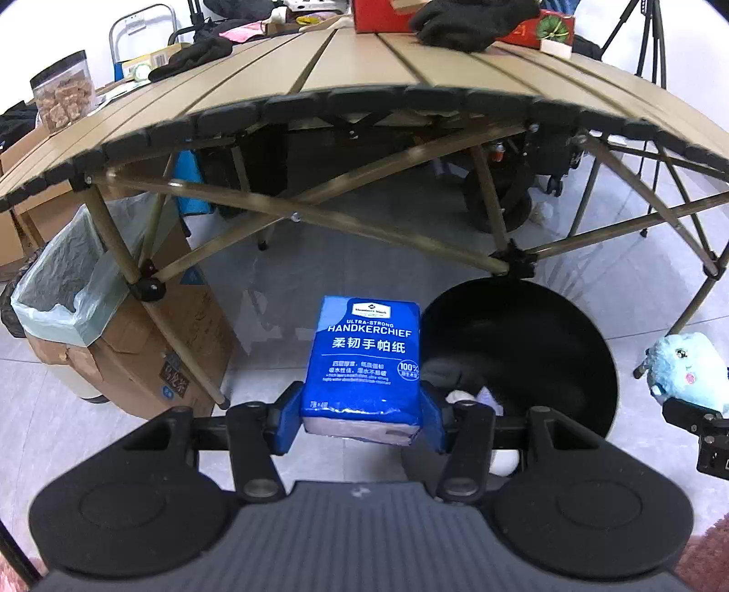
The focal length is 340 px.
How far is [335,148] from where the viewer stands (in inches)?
46.12

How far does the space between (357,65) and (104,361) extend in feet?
1.315

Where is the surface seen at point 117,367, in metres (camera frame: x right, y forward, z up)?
(-0.291, 0.325, -0.074)

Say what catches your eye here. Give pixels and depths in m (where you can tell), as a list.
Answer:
- slatted folding table (364, 77): 0.136 m
- pale green bag (68, 283)
- round black bin (523, 359): 0.406 m
- blue handkerchief pack (364, 361): 0.149 m
- cardboard box (151, 355): 0.377 m

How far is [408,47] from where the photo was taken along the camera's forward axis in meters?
0.224

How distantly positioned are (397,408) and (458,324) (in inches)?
10.69

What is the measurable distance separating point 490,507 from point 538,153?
2.664ft

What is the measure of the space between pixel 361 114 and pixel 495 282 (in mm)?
259

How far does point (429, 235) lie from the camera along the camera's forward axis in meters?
0.817

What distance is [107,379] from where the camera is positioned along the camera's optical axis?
0.377 metres

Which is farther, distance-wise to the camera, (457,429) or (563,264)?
(563,264)

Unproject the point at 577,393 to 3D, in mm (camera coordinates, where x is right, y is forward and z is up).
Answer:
(248, 326, -102)

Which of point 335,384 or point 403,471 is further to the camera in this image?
point 403,471

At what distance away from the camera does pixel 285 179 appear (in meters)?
0.777

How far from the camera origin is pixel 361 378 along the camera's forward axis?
0.467 feet

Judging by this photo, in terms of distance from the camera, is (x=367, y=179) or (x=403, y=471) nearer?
(x=367, y=179)

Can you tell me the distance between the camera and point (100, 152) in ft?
0.422

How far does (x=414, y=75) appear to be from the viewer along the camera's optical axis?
0.449ft
